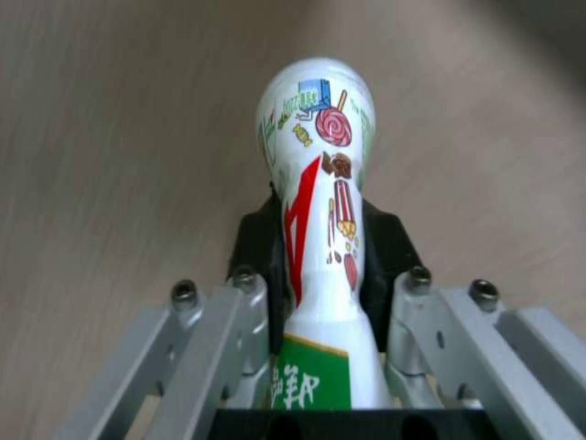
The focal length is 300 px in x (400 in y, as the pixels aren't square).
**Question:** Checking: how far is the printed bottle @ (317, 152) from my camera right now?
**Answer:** About 10.4 cm.

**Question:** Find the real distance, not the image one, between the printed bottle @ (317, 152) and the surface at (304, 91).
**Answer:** About 2.1 cm.

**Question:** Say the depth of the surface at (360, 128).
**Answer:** About 11.3 cm.

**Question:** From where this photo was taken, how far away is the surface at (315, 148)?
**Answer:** About 10.4 cm.

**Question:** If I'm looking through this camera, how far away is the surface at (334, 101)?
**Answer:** About 11.0 cm.

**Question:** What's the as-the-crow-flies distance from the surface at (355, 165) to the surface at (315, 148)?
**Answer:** About 1.6 cm.

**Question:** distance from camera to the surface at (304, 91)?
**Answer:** About 11.1 cm.

